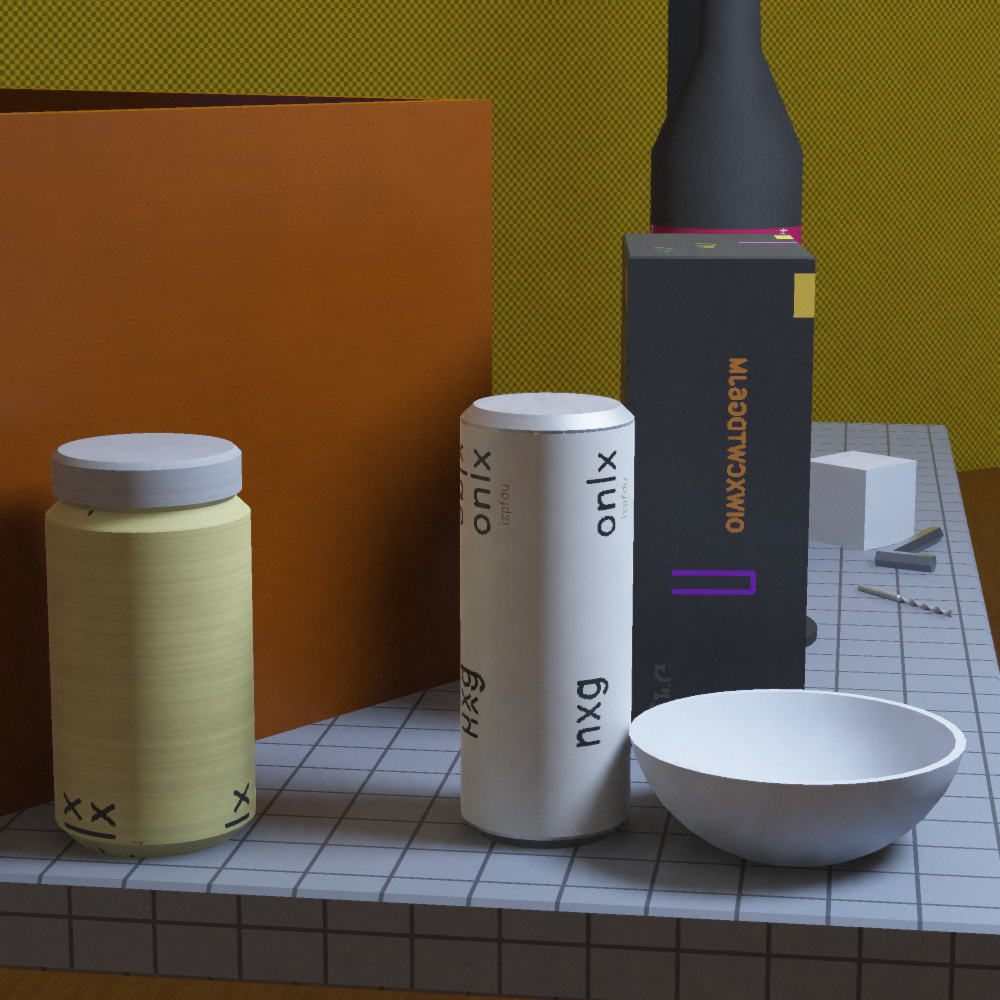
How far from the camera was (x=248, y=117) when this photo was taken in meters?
0.815

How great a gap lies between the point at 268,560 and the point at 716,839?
0.685 feet

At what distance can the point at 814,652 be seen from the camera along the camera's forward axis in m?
0.977

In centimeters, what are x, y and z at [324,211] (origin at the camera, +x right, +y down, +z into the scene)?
(-6.1, -10.1, 84.8)

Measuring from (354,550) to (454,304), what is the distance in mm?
101

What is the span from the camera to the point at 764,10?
476.6 cm

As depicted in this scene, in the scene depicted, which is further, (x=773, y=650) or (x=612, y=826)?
(x=773, y=650)

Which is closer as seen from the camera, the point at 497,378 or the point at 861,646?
the point at 861,646

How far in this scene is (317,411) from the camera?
0.857 meters

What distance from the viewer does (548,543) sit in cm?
71.9

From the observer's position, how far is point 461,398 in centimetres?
91.5

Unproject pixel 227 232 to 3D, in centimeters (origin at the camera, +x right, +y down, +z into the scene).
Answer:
(-9.1, -9.0, 81.4)

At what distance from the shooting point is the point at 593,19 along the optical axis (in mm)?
4549

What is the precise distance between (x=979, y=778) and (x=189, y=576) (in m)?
0.279

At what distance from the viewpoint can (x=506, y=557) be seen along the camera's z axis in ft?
2.374

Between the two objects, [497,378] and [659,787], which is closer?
[659,787]

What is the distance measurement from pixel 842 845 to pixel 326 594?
24.0 cm
